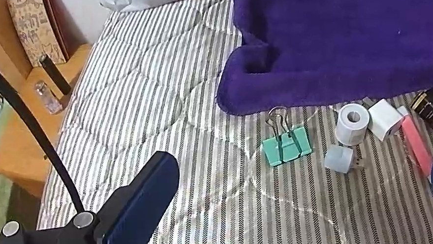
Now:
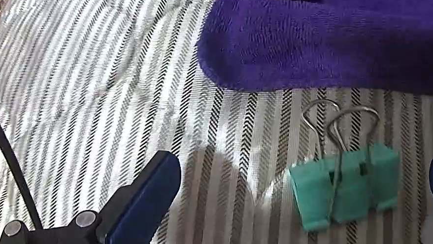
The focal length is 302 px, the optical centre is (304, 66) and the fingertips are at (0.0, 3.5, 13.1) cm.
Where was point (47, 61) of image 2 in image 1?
[129, 116]
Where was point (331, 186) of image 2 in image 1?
[278, 144]
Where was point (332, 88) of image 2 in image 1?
[278, 108]
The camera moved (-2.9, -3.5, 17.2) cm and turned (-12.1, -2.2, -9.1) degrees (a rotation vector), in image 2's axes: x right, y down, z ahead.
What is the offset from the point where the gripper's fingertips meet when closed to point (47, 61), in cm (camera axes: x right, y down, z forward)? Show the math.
Match in image 1: (129, 116)
Lens distortion: too large to triangulate
Depth by eye ~ 13.7 cm
Right of the camera ~ -16.0 cm
Down from the camera ~ -0.3 cm
From the fingertips = (right, down, depth) - fingertips = (-16.0, -0.3, 13.7) - (0.0, 3.5, 13.1) = (-16.0, -3.8, 0.6) cm
Between the fingers? no
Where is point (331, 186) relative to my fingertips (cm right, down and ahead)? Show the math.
Match in image 1: (278, 144)
Lens distortion: small
With the camera's turn undone = (278, 144) rotated by (12.1, 2.2, 9.1) degrees = (284, 75)
Shift in y = 75 - 186 = -111 px
Pixels from centre = 75 - 66 = 9 px
Depth = (focal length * move down - pixels from centre * move ahead) / shift = (302 * (-3.5) - 9 * 17.2) / (-111) = (-1057 - 154.8) / (-111) = -1211.8 / (-111) = 10.9 cm
Right of the camera ~ 1.0 cm
Down from the camera ~ 4.6 cm
From the fingertips = (right, down, depth) - fingertips = (1.0, 4.6, 10.9) - (0.0, 3.5, 13.1) = (1.0, 1.1, -2.2) cm
Between the fingers? yes
